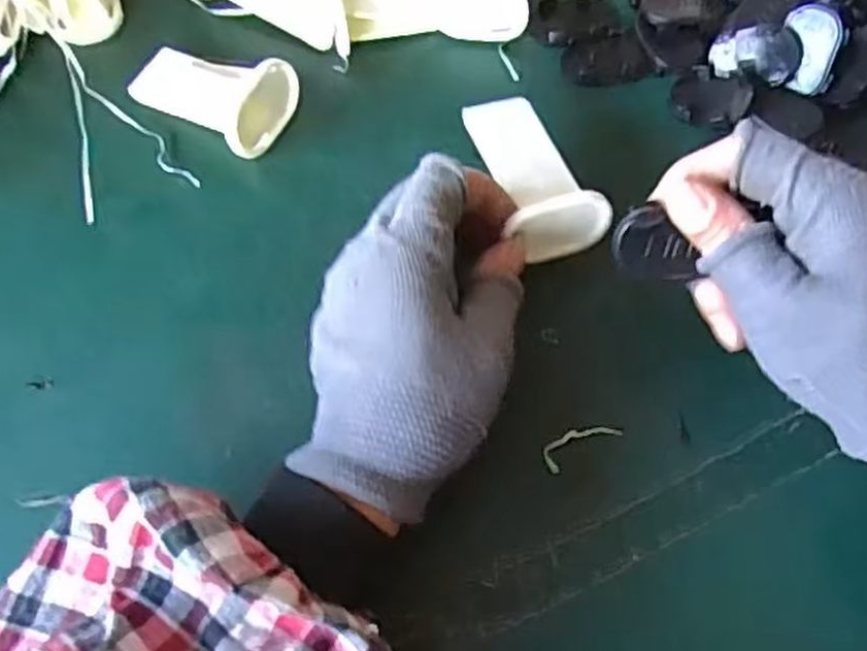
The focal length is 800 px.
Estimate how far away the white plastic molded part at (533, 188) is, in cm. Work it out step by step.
Endpoints: (513, 97), (572, 255)
Physical span ≈ 7.3 cm
Span in the image = √((572 - 513)² + (255 - 97)²) = 169 px
Distance = focal length × physical span / span in the image = 800 × 7.3 / 169 = 34.6 cm
